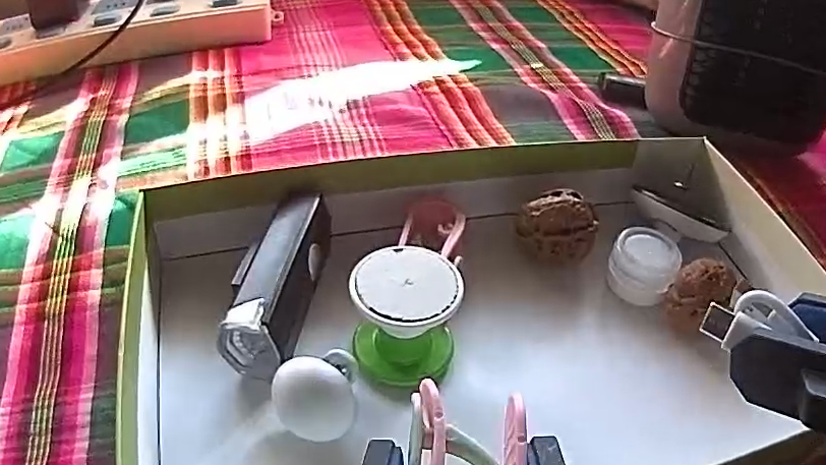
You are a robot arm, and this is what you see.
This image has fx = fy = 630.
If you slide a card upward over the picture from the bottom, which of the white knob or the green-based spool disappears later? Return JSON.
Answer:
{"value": "the green-based spool"}
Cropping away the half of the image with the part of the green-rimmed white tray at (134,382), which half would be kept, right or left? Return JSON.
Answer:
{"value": "right"}
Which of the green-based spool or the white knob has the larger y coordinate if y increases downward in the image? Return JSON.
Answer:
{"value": "the white knob"}
